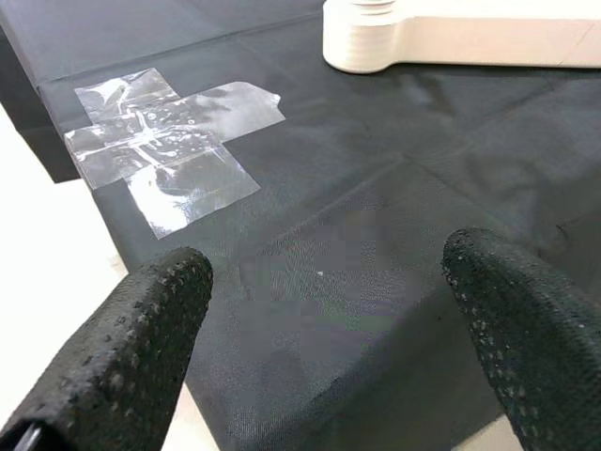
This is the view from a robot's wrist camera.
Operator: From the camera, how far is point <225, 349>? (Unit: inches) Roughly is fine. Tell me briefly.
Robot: The camera is separated from point <225, 349> by 6 in.
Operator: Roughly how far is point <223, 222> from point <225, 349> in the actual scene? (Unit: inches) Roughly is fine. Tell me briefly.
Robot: The actual distance between point <223, 222> and point <225, 349> is close to 3 in.
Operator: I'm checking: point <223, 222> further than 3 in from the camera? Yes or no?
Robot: yes
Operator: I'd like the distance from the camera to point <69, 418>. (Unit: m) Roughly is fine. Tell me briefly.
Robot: Seen from the camera, point <69, 418> lies at a depth of 0.05 m.
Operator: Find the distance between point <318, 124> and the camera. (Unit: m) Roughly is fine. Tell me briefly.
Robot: From the lens, point <318, 124> is about 0.25 m away.
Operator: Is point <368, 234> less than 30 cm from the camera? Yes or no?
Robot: yes
